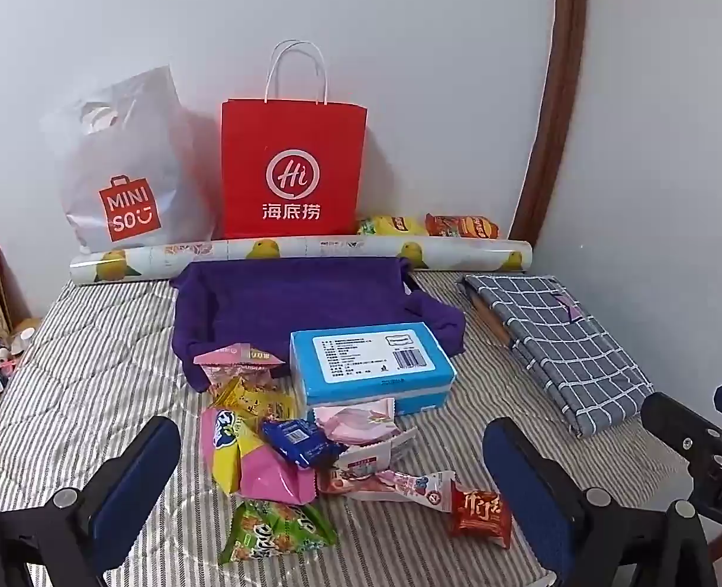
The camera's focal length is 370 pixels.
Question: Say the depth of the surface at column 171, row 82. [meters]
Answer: Roughly 0.428 meters.

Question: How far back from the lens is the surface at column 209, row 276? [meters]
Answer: Estimated at 0.502 meters.

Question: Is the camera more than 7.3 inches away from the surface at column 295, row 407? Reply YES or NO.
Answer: YES

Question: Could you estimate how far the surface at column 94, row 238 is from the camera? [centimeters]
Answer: Approximately 46.4 centimeters.

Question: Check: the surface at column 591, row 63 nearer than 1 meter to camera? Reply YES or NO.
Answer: YES

